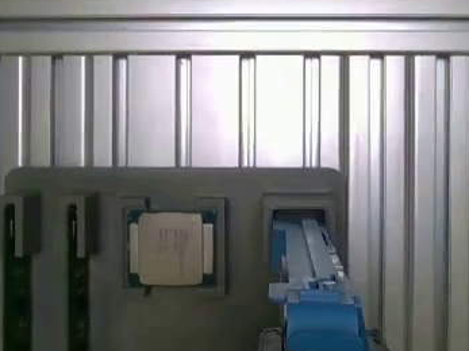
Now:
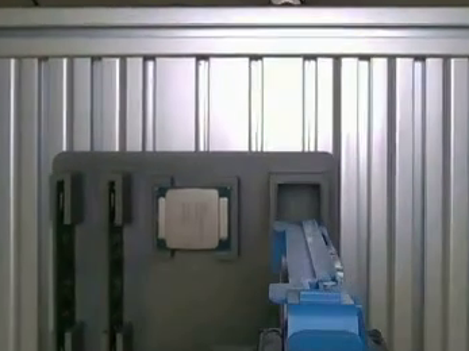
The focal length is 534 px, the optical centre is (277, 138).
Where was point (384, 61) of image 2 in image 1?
[400, 59]
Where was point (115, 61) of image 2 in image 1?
[80, 60]
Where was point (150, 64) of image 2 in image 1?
[122, 63]
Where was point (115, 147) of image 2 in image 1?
[80, 163]
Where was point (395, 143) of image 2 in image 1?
[413, 158]
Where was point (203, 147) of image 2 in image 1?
[185, 163]
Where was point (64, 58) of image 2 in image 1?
[19, 56]
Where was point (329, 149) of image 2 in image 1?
[334, 165]
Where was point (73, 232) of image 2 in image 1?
[30, 264]
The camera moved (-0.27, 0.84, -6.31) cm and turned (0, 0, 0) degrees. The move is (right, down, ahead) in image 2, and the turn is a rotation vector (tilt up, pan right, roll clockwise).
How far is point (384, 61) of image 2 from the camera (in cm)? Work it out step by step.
Same point in image 1: (400, 59)
Lens distortion: small
Corrected for the turn = (400, 59) rotated by (0, 0, 0) degrees = (400, 59)
Parallax in x = 400 - 384 = 16 px
Pixels from centre = 400 - 277 = 123 px
Depth = (focal length * move right - pixels from centre * move ahead) / parallax = (534 * (-0.27) - 123 * (-6.31)) / 16 = (-144.18 - (-776.13)) / 16 = 631.95 / 16 = 39.5 cm
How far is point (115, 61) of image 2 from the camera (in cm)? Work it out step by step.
Same point in image 1: (80, 60)
Lens distortion: small
Corrected for the turn = (80, 60) rotated by (0, 0, 0) degrees = (80, 60)
Parallax in x = 80 - 115 = -35 px
Pixels from centre = 80 - 277 = -197 px
Depth = (focal length * move right - pixels from centre * move ahead) / parallax = (534 * (-0.27) - (-197) * (-6.31)) / (-35) = (-144.18 - 1243.07) / (-35) = -1387.25 / (-35) = 39.6 cm
